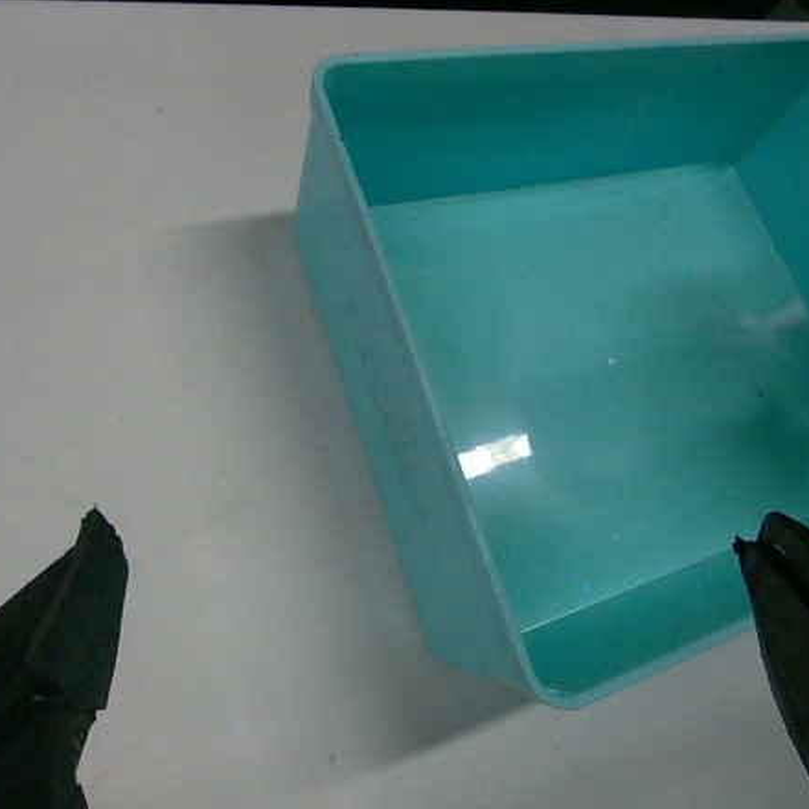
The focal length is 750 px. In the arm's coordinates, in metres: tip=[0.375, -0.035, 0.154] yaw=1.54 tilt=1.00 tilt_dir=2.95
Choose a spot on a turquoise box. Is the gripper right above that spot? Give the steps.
Turquoise box: at (598, 265)
Going straight down, the gripper lands at: (271, 678)
Gap right in the picture ≈ 0.169 m
Gap up in the picture ≈ 0.209 m
Picture right, in the arm's axes = (cos(yaw), sin(yaw)) = (cos(1.54), sin(1.54)) = (0.031, 1.000)
Picture up, in the arm's axes = (-sin(yaw), cos(yaw)) = (-1.000, 0.031)
Move = gap right × picture right + gap up × picture up = 0.169 × (0.031, 1.000) + 0.209 × (-1.000, 0.031) = (-0.204, 0.175) m
New position = tip + move = (0.375, -0.035) + (-0.204, 0.175) = (0.171, 0.140) m
Distance to move = √((-0.204)² + 0.175²) = 0.269 m
Lined up (within 0.02 m)? 0.269 ≥ 0.02, so no
